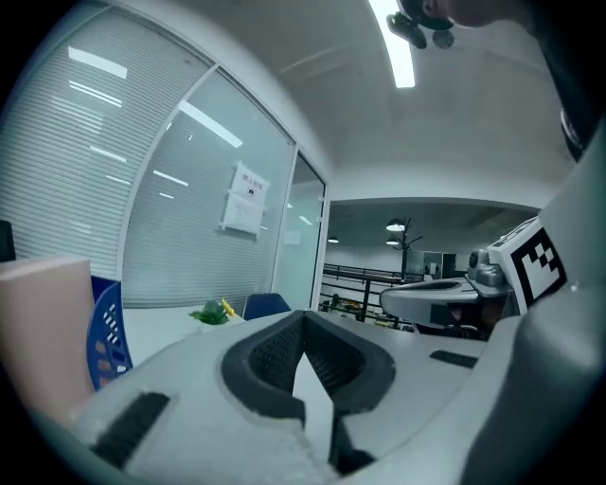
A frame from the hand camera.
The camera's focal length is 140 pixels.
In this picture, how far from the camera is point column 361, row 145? Approx. 226 centimetres.
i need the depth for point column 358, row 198 Approx. 218 centimetres.
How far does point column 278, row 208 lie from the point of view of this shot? Approx. 131 centimetres.
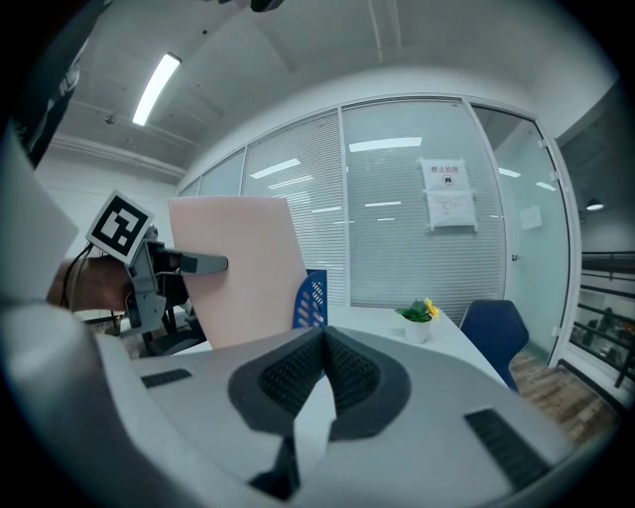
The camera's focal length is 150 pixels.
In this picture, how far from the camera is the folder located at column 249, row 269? Approx. 24 centimetres.
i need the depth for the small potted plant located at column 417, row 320 Approx. 46 centimetres.
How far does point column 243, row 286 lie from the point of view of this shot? Approx. 23 centimetres.
